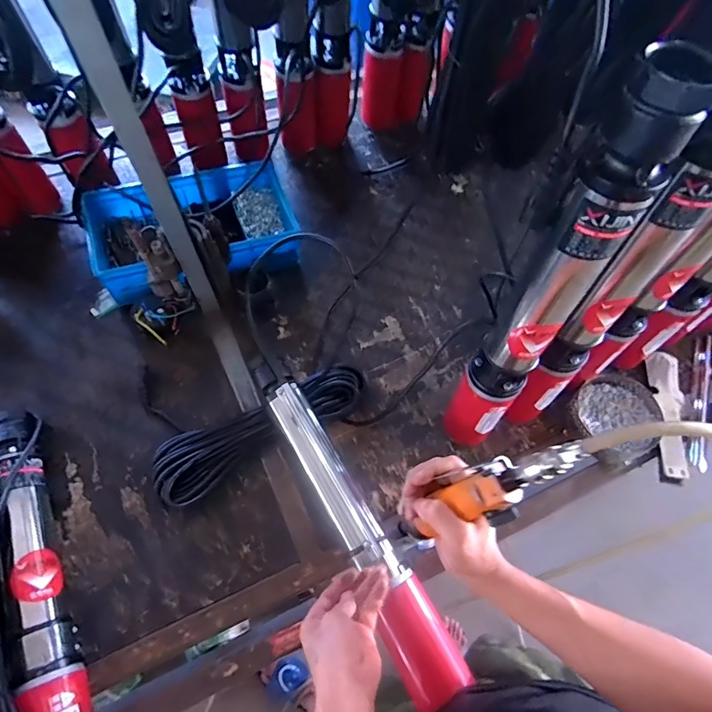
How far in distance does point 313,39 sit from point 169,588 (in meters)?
0.979

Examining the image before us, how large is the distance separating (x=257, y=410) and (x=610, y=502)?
1471 mm

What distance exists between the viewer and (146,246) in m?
0.664

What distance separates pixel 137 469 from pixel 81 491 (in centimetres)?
8.2

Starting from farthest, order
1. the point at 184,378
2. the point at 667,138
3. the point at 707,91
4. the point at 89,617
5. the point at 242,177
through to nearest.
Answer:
the point at 242,177
the point at 184,378
the point at 89,617
the point at 667,138
the point at 707,91

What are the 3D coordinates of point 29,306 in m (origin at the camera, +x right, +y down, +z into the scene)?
(-0.590, -0.084, 0.818)

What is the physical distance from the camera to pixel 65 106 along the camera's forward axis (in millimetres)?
790

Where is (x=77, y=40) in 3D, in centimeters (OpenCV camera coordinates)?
(-24.8, -27.8, 42.6)

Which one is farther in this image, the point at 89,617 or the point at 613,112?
the point at 89,617

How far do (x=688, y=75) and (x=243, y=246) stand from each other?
613 mm

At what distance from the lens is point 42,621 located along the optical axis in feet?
1.684

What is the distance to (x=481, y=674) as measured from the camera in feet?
1.777

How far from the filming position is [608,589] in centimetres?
158.5

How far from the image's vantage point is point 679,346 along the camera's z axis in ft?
2.705

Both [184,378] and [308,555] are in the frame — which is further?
[184,378]

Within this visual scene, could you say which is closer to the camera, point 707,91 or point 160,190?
point 707,91

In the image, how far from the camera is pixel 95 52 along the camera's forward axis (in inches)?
17.47

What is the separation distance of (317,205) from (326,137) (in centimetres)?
18.4

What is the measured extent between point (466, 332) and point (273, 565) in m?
0.514

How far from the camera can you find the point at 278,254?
90.8cm

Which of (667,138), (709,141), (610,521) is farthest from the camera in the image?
(610,521)

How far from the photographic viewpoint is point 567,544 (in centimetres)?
161.4

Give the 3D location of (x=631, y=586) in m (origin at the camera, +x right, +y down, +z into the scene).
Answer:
(1.022, 0.858, 1.564)
